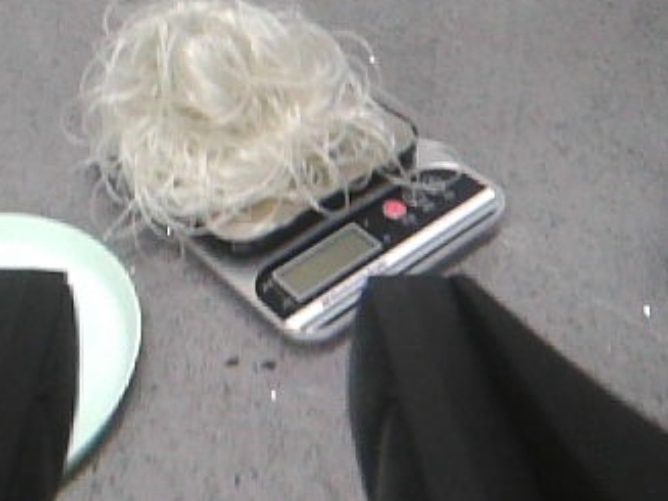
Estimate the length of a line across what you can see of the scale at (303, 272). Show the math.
True size ≈ 14.8 cm
Opposite edges: (240, 294), (498, 188)
Apparent size = √((498 − 240)² + (294 − 188)²) = 279 px
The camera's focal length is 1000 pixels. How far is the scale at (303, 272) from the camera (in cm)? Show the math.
Depth = focal length × true size ÷ apparent size = 1000 × 14.8 ÷ 279 = 53.0 cm
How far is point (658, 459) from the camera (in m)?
0.08
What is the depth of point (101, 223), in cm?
56.1
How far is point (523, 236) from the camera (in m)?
0.52
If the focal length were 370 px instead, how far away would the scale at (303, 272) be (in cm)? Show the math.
Depth = focal length × true size ÷ apparent size = 370 × 14.8 ÷ 279 = 19.6 cm
